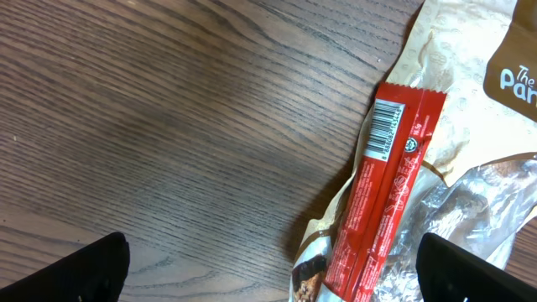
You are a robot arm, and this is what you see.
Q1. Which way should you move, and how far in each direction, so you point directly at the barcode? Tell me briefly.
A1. Approximately 0.066 metres right and 0.027 metres up.

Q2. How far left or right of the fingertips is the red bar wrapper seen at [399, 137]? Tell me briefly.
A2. 0.070 metres right, roughly.

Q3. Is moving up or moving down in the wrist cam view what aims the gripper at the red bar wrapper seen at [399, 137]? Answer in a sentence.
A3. The gripper should go up.

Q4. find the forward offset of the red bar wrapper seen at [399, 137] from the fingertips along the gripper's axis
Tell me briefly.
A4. 0.063 metres more.

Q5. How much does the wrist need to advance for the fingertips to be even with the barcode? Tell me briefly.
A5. 0.074 metres along the approach axis.

